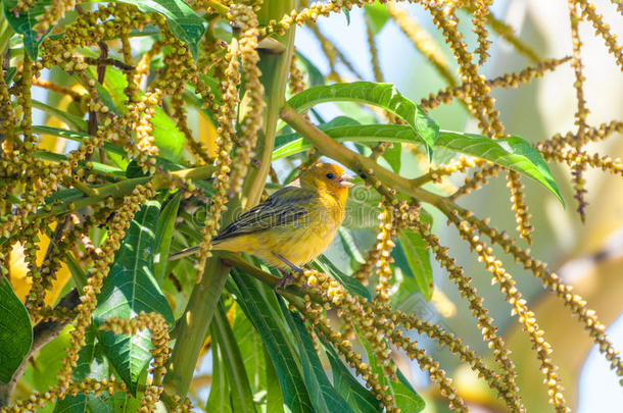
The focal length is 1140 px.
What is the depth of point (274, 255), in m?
0.896
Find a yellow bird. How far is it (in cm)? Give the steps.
Pixel: (290, 220)
Opposite edges: (172, 259), (351, 186)
Apparent size = sqrt((351 - 172)^2 + (259 - 186)^2) = 193 px
Physical size ≈ 15.8 cm
Distance = focal length * physical size / apparent size = 1140 * 15.8 / 193 = 93.3 cm
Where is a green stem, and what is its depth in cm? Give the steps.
Pixel: (353, 157)
Opposite edges: (280, 114), (433, 204)
Apparent size = sqrt((433 - 280)^2 + (204 - 114)^2) = 178 px
Physical size ≈ 12.1 cm
Distance = focal length * physical size / apparent size = 1140 * 12.1 / 178 = 77.5 cm
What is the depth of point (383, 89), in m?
0.749
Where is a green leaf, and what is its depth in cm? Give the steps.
Pixel: (450, 141)
Opposite edges: (277, 147), (546, 163)
Apparent size = sqrt((546 - 277)^2 + (163 - 147)^2) = 269 px
Physical size ≈ 17.7 cm
Distance = focal length * physical size / apparent size = 1140 * 17.7 / 269 = 75.0 cm
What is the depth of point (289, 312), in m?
0.790
